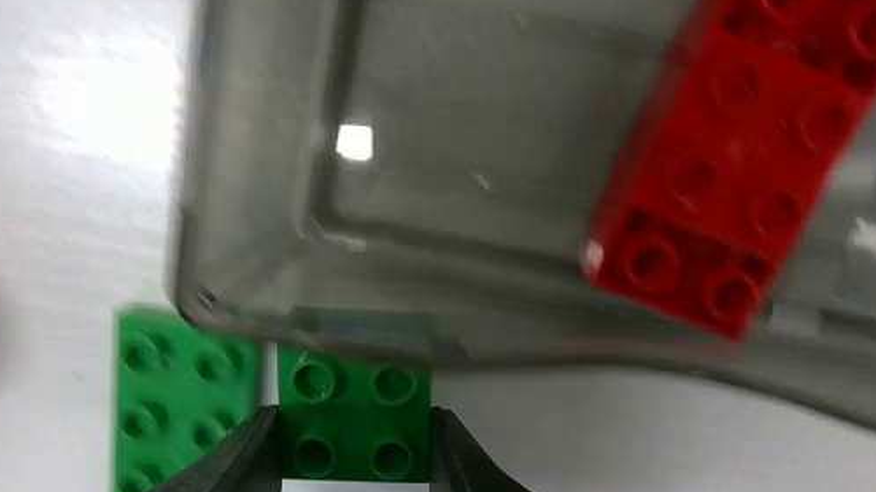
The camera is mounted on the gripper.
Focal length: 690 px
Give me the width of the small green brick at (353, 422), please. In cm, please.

Approx. 2.9 centimetres.

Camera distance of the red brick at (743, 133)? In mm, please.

Approx. 119 millimetres.

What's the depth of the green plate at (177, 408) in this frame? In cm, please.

Approx. 15.4 centimetres.

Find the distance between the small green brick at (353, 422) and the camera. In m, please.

Approx. 0.138 metres.

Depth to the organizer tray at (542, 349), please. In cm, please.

Approx. 15.3 centimetres.

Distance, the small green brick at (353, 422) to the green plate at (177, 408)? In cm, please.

Approx. 4.3 centimetres.

